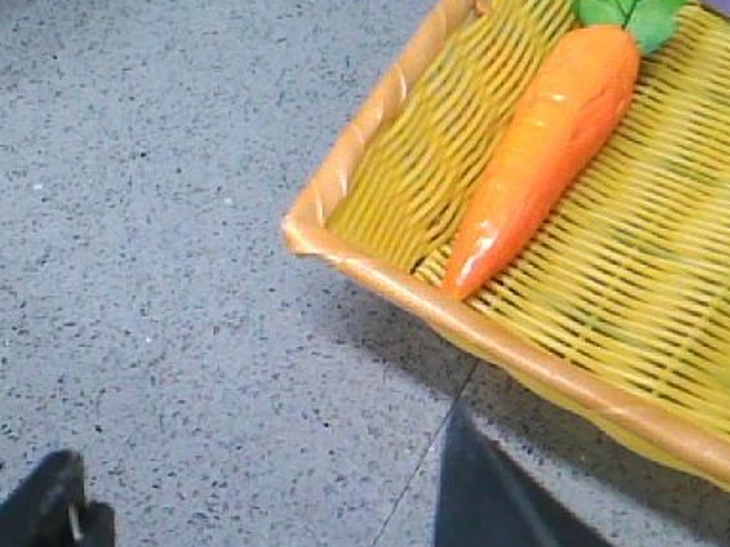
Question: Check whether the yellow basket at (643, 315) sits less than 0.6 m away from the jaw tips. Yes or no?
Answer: yes

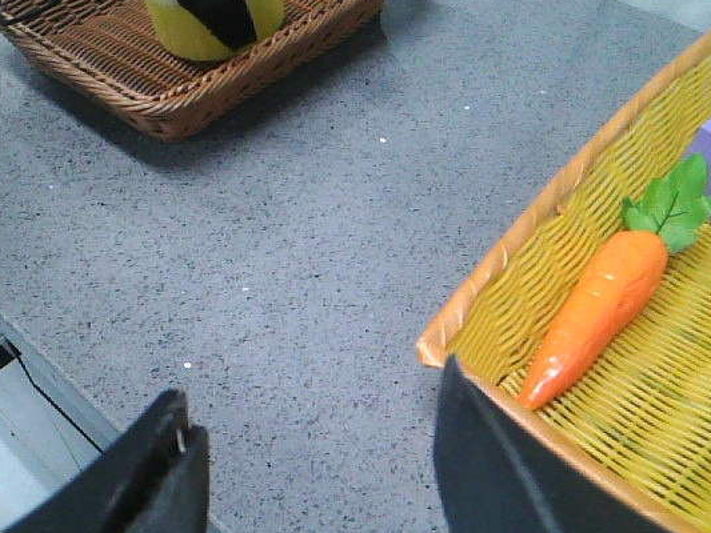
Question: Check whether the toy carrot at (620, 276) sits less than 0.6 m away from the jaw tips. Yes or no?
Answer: yes

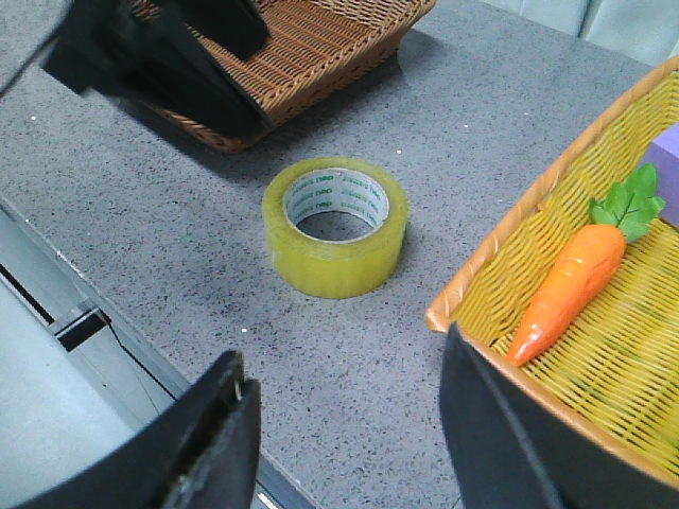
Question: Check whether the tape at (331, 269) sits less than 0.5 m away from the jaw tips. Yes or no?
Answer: yes

